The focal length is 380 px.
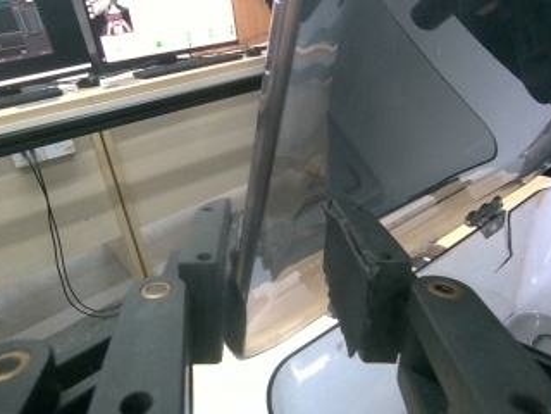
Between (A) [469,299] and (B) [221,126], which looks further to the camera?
(B) [221,126]

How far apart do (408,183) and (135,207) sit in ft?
4.214

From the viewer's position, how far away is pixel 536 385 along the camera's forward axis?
5.1 cm

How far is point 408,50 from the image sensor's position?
0.110 m

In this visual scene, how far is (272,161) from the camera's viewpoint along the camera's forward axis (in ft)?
0.276

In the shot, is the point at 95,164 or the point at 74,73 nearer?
the point at 95,164

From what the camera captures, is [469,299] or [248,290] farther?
[248,290]

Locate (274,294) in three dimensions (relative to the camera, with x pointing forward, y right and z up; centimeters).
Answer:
(11.1, -0.1, -2.6)

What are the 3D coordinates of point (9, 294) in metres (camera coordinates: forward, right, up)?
(1.428, -1.087, -0.356)

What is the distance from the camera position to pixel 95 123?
80.1 cm

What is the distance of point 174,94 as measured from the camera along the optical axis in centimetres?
89.5

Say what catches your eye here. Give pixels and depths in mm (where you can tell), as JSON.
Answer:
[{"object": "lid", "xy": [395, 104], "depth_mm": 121}, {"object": "long desk", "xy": [49, 111]}]

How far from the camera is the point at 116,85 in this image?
4.026 feet

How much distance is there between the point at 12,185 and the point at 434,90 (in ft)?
3.957

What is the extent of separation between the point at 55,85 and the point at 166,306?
4.977 ft

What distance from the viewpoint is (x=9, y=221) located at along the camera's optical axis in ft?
3.433

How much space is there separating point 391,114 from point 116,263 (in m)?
1.622

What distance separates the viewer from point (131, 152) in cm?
124.2
